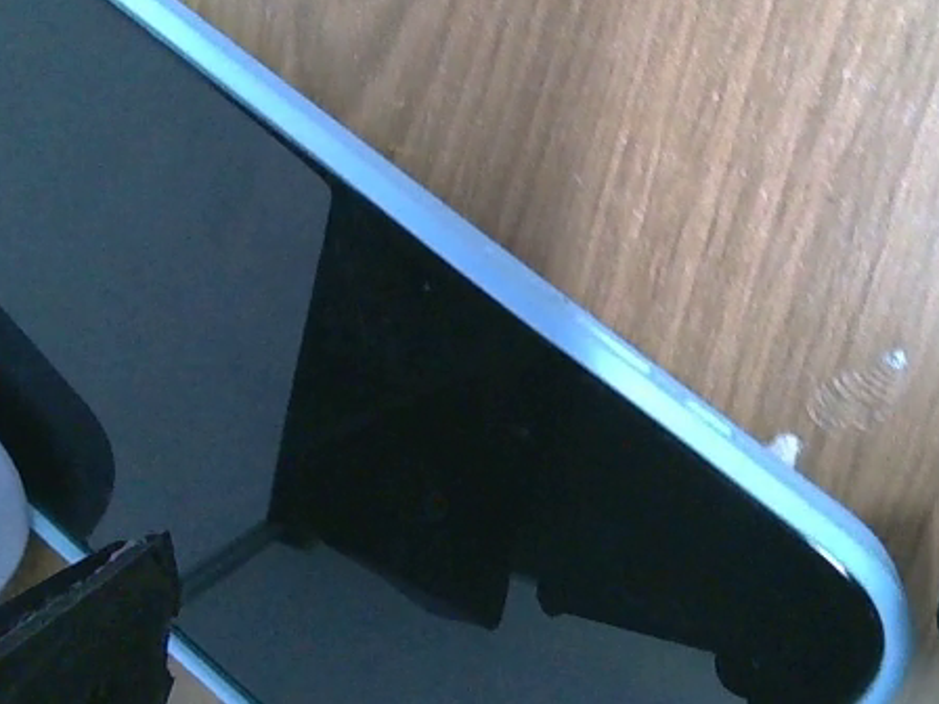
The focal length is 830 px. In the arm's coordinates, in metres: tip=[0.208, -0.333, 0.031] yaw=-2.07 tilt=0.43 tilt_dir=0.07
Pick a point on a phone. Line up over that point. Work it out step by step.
Phone: pixel (483, 556)
Where the gripper would land: (572, 555)
Offset right in the picture ~ -0.012 m
Offset up in the picture ~ -0.001 m
Picture right, in the arm's axes = (cos(yaw), sin(yaw)) = (cos(-2.07), sin(-2.07)) = (-0.479, -0.878)
Picture up, in the arm's axes = (-sin(yaw), cos(yaw)) = (0.878, -0.479)
Move = offset right * picture right + offset up * picture up = -0.012 * (-0.479, -0.878) + (-0.001) * (0.878, -0.479) = (0.005, 0.011) m
Goal = tip + move = (0.208, -0.333) + (0.005, 0.011) = (0.213, -0.322) m
Distance to move = sqrt(0.005**2 + 0.011**2) = 0.012 m
Lined up before the move (within 0.02 m)? 0.012 < 0.02, so yes
